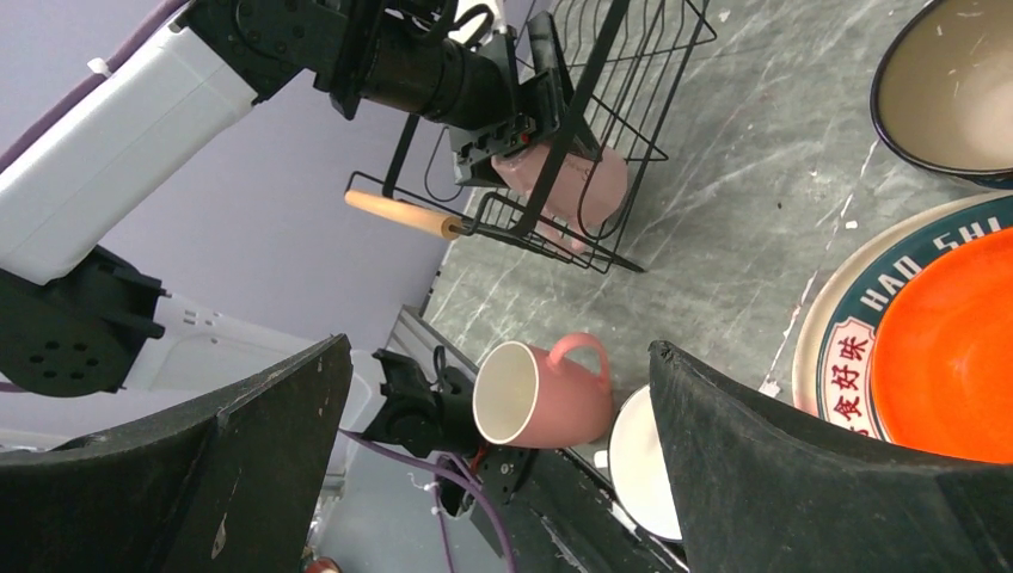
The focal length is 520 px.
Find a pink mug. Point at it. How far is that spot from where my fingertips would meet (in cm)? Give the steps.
Where the fingertips would meet: pixel (495, 349), depth: about 14.9 cm
Pink mug: pixel (542, 399), depth: about 39.1 cm
Ahead = object depth - fingertip depth = 39.1 - 14.9 = 24.2 cm
Right of the fingertips: about 2.6 cm
Down from the fingertips: about 6.8 cm
Total distance = sqrt(ahead^2 + right^2 + down^2) = sqrt(24.2^2 + 2.6^2 + 6.8^2) = 25.3 cm
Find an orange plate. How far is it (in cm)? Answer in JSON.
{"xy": [944, 349], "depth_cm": 26.5}
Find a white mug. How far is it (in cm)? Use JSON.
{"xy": [631, 458], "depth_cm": 38.1}
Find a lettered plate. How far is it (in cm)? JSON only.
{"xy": [832, 393], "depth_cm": 30.1}
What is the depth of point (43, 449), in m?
0.636
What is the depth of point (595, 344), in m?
0.405
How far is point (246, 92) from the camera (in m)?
0.298
